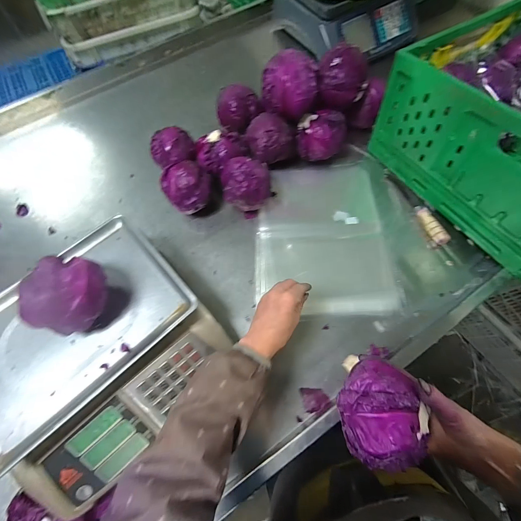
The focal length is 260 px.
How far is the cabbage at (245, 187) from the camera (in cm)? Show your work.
Opposite edges: (245, 156), (245, 211)
Physical span parallel to the image plane: about 12.1 cm
Span in pixels = 211 - 156 = 55 px
Distance from the camera = focal length * physical span / span in pixels = 260 * 12.1 / 55 = 57.2 cm
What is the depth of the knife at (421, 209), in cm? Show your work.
Opposite edges: (388, 171), (438, 246)
Physical span parallel to the image plane: about 20.3 cm
Span in pixels = sqrt((438 - 388)^2 + (246 - 171)^2) = 90 px
Distance from the camera = focal length * physical span / span in pixels = 260 * 20.3 / 90 = 58.6 cm
